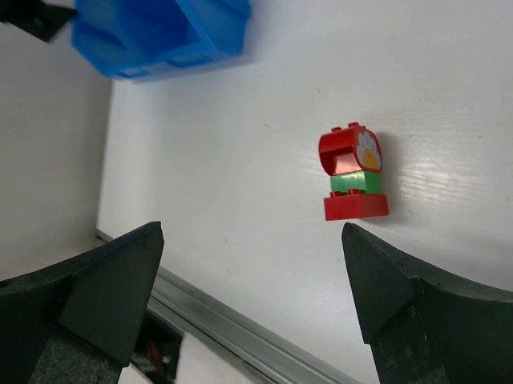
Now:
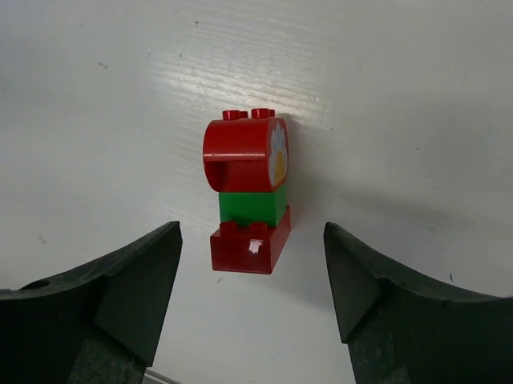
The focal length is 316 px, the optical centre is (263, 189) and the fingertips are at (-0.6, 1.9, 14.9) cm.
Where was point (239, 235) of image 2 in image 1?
[341, 196]
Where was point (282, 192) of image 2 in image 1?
[375, 178]
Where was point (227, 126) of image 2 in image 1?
[331, 134]
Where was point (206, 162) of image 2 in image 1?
[321, 156]
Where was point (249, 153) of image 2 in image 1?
[344, 145]
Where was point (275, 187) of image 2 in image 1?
[364, 167]
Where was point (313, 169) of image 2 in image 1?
[402, 167]
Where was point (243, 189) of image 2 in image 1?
[344, 171]
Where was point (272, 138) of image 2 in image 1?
[360, 137]
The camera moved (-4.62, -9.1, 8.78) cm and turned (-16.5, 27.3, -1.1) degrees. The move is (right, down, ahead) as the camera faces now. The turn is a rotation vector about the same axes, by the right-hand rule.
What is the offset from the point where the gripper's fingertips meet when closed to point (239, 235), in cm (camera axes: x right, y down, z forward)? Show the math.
In image 1: (341, 196)
Lens distortion: small
Without the rotation = (341, 196) rotated by (16.5, -27.3, 1.1) degrees = (187, 101)
Disparity in y = 101 - 235 = -134 px
Pixels from centre = 101 - 189 = -88 px
Depth = (focal length * move down - pixels from centre * move ahead) / disparity = (316 * (-9.1) - (-88) * 8.78) / (-134) = (-2875.6 - (-772.64)) / (-134) = -2102.96 / (-134) = 15.7 cm
Right of the camera = (x - centre x) * depth / focal length = (239 - 263) * 15.7 / 316 = -1.2 cm
Down from the camera = (y - centre y) * depth / focal length = (235 - 189) * 15.7 / 316 = 2.3 cm
From the fingertips = (right, down, depth) - fingertips = (-1.2, 2.3, 15.7) - (-0.6, 1.9, 14.9) = (-0.6, 0.4, 0.8) cm
Would the fingertips close on that exact spot? yes
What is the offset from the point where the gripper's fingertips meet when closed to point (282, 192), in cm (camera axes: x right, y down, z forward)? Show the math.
In image 1: (375, 178)
Lens distortion: small
Without the rotation = (375, 178) rotated by (16.5, -27.3, 1.1) degrees = (222, 85)
Disparity in y = 85 - 192 = -107 px
Pixels from centre = 85 - 189 = -104 px
Depth = (focal length * move down - pixels from centre * move ahead) / disparity = (316 * (-9.1) - (-104) * 8.78) / (-107) = (-2875.6 - (-913.12)) / (-107) = -1962.48 / (-107) = 18.3 cm
Right of the camera = (x - centre x) * depth / focal length = (282 - 263) * 18.3 / 316 = 1.1 cm
Down from the camera = (y - centre y) * depth / focal length = (192 - 189) * 18.3 / 316 = 0.2 cm
From the fingertips = (right, down, depth) - fingertips = (1.1, 0.2, 18.3) - (-0.6, 1.9, 14.9) = (1.7, -1.7, 3.4) cm
Would the fingertips close on that exact spot? no
